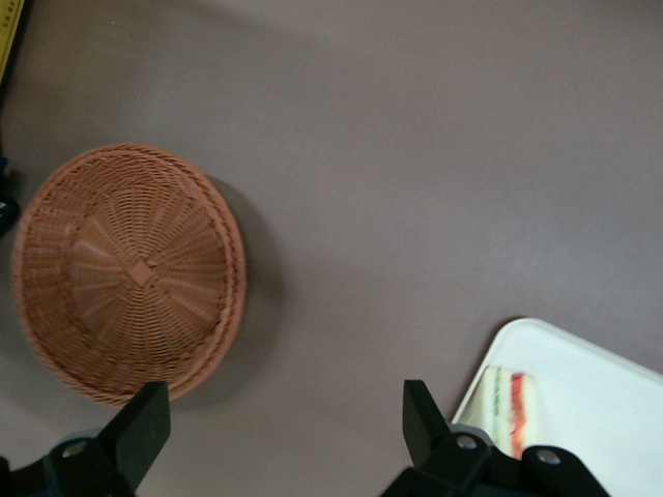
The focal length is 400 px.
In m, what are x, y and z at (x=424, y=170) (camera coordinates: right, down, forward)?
(0.098, -0.091, 0.437)

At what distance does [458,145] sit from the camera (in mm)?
430

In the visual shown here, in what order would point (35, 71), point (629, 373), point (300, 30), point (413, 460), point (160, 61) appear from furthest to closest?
point (35, 71) > point (160, 61) > point (300, 30) > point (629, 373) > point (413, 460)

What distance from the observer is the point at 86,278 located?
498 millimetres

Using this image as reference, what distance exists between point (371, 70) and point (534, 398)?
1.286ft

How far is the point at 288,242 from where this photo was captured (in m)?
0.465

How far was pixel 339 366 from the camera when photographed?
0.457 m

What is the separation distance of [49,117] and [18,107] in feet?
0.161

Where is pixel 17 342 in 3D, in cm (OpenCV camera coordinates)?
(-42.4, 11.8, 53.4)

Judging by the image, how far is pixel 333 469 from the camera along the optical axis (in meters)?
0.460

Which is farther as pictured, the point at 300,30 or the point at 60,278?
the point at 60,278

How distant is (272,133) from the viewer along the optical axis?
0.466 metres

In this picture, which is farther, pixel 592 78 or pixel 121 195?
pixel 121 195

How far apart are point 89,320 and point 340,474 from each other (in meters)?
0.358

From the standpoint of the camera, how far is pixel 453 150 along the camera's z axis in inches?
16.96

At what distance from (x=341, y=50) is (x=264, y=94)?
101 mm

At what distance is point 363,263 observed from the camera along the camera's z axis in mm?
450
